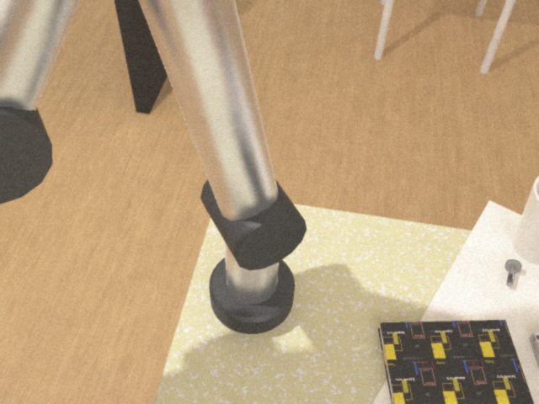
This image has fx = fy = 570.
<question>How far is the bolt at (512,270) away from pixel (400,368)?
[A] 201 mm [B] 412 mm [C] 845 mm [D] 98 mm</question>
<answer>[A]</answer>
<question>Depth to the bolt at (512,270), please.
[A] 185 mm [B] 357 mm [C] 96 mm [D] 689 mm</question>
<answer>[D]</answer>
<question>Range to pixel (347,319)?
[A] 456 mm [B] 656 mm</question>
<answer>[B]</answer>
